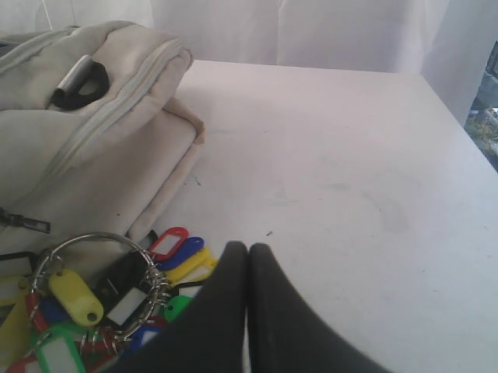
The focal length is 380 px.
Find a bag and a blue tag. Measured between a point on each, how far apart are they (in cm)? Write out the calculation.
Bag: pixel (101, 166), depth ≈ 33.7 cm
Blue tag: pixel (192, 244), depth ≈ 32.8 cm
Offset in the image plane ≈ 10.5 cm
Depth offset = 33.7 − 32.8 = 0.9 cm
Total distance = √(offset in the image plane² + depth offset²) = √(10.5² + 0.9²) = 10.5 cm
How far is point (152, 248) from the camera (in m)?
0.319
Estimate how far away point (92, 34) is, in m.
0.313
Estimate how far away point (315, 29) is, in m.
0.715
